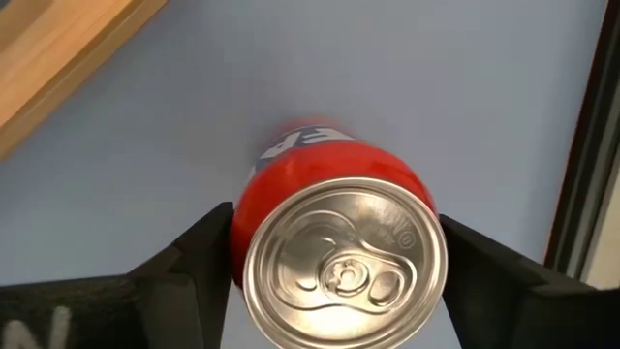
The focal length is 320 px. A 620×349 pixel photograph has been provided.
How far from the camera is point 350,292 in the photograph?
0.270ft

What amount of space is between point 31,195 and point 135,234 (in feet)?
0.177

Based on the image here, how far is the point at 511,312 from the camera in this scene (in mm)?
72

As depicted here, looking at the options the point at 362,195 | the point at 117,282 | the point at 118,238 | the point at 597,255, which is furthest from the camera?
the point at 597,255

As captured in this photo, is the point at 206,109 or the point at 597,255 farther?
the point at 597,255

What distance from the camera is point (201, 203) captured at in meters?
0.178

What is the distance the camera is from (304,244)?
0.079 meters

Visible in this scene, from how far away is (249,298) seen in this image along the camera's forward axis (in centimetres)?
7.7

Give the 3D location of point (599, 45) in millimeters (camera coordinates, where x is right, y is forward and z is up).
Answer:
(181, 197, 82)

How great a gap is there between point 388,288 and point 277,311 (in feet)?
0.098

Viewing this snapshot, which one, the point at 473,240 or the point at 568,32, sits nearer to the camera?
the point at 473,240

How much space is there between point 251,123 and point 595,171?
9.29 inches

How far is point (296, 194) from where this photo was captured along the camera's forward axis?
0.075m

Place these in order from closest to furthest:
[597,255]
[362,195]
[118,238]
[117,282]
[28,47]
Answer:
1. [117,282]
2. [362,195]
3. [28,47]
4. [118,238]
5. [597,255]

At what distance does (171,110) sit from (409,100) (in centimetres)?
13.4

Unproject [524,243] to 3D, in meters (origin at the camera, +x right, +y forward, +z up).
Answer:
(0.155, 0.229, -0.051)

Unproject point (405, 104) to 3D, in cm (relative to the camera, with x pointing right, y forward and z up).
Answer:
(5.4, 18.6, 4.2)

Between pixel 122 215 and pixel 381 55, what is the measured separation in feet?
0.558

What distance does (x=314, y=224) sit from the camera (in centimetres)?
7.8

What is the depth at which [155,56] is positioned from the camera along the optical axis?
15.6 cm

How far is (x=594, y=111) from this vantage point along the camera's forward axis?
0.669 ft

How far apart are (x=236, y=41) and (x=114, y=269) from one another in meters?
0.146

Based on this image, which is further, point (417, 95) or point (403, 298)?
point (417, 95)
